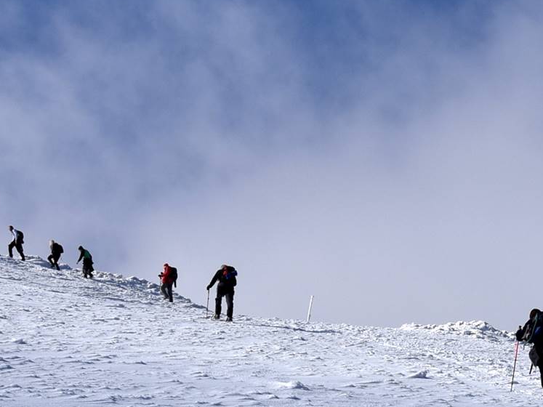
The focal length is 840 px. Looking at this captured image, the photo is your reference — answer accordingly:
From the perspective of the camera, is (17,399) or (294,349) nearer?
(17,399)

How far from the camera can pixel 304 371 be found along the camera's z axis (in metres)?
15.9

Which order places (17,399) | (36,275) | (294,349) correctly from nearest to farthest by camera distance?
1. (17,399)
2. (294,349)
3. (36,275)

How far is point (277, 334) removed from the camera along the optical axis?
23970 mm

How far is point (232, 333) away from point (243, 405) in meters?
11.6

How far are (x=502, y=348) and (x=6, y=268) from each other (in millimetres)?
20171

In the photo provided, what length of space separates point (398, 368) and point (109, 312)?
1069 centimetres

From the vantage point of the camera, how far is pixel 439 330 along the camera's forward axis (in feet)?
106

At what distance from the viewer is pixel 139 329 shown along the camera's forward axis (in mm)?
21368

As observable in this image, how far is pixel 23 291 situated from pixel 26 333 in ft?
33.7

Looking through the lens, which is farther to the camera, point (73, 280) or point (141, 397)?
point (73, 280)

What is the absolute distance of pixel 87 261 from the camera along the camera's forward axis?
3608cm

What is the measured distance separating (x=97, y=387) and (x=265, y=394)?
8.19ft

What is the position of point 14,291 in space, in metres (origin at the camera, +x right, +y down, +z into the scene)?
(-8.49, 2.93, 27.42)

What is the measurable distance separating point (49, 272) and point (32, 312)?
14.2 m

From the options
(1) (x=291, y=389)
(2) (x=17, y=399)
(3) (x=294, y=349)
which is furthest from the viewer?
(3) (x=294, y=349)

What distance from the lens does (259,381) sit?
13674 millimetres

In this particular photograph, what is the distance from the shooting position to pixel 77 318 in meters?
22.4

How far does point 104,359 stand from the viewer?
48.7 feet

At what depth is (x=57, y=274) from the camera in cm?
3583

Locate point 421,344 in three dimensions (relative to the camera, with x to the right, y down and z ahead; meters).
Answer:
(4.59, 4.33, 25.59)

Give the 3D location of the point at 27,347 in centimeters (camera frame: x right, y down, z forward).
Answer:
(-461, 272, 1564)
